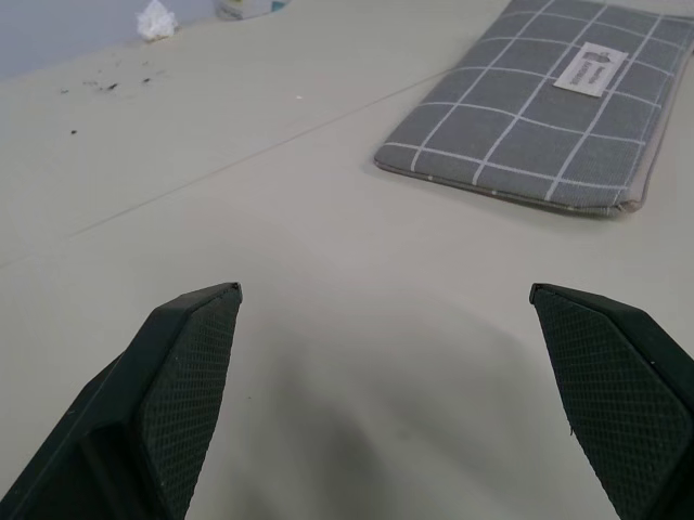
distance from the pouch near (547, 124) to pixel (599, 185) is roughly 5.3 cm
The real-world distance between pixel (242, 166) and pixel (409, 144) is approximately 9.4 cm.
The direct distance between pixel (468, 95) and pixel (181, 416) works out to 22.9 cm.
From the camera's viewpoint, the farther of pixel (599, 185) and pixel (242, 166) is pixel (242, 166).
